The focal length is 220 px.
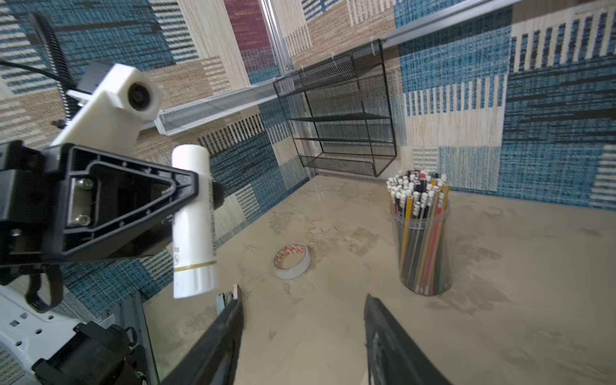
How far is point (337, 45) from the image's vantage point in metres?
0.654

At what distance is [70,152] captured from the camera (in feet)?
0.434

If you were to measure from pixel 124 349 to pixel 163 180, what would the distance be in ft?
1.188

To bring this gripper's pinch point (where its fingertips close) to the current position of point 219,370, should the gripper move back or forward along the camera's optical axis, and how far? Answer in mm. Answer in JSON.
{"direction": "back", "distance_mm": 22}

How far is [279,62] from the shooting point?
822 millimetres

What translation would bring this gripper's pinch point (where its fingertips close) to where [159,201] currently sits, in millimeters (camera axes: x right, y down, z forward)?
(-87, -44, 38)

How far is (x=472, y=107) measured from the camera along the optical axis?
503mm

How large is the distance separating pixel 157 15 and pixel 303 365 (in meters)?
0.823

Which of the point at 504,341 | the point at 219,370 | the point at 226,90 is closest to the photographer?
the point at 219,370

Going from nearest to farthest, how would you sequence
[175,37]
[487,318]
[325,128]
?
1. [487,318]
2. [175,37]
3. [325,128]

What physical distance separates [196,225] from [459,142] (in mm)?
635

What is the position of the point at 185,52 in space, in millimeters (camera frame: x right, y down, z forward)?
(-344, -372, 627)

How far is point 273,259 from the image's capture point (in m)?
0.525

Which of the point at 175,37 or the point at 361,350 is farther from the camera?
the point at 175,37

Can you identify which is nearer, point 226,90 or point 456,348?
point 456,348

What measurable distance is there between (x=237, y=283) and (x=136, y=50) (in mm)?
609

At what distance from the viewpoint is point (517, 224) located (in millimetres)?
429

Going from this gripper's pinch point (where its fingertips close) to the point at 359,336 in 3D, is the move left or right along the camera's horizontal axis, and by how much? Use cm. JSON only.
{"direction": "right", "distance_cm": 8.8}

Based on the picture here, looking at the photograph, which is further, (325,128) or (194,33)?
(325,128)

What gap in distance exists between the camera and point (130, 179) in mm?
157

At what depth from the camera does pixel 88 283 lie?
55.0 cm

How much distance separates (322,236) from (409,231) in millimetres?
282

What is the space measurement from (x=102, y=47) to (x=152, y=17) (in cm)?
14.4

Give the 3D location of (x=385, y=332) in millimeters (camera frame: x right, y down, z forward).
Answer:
(27, 45, 73)

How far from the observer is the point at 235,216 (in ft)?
2.592

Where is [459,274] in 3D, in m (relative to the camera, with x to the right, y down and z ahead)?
(0.271, 0.138, 0.379)

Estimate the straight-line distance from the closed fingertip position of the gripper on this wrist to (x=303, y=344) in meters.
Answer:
0.326
